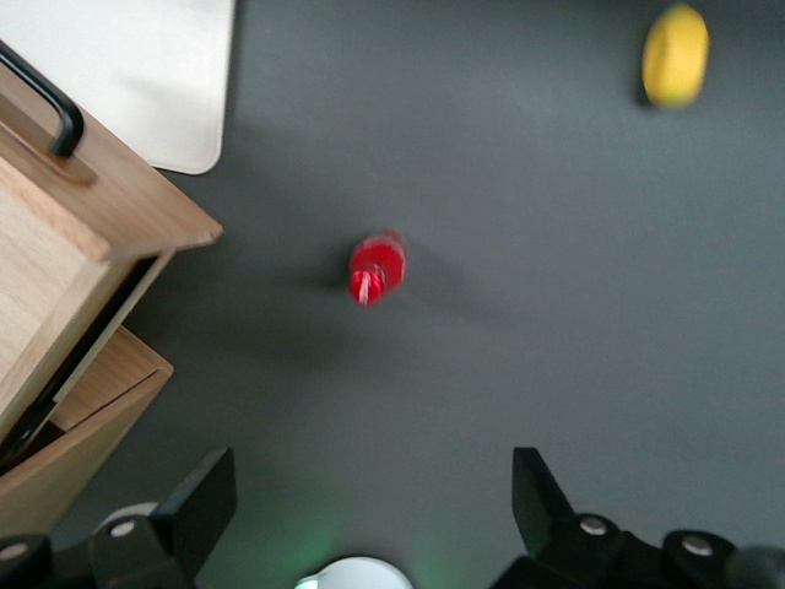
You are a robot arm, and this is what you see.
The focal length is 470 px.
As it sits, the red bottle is 19.9 cm tall.
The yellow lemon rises 7.4 cm from the table.
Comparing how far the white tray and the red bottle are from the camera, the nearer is the red bottle.
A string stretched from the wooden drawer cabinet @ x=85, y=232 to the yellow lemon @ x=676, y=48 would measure 49.5 cm.
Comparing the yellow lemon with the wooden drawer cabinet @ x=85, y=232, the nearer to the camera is the wooden drawer cabinet.
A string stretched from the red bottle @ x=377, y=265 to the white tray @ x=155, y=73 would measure 36.8 cm.
